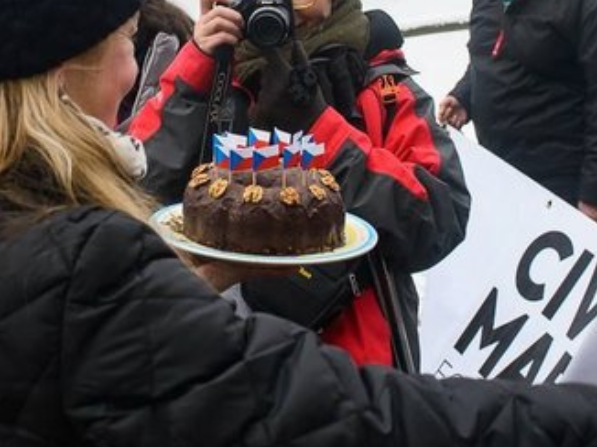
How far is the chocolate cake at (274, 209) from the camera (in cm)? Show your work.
Opposite edges: (182, 207), (346, 213)
Physical size ≈ 34.4 cm
Size in the image = √((346 - 182)² + (213 - 207)²) = 164 px
Focal length ≈ 1070 px
Distance = focal length × physical size / size in the image = 1070 × 34.4 / 164 = 224.4 cm
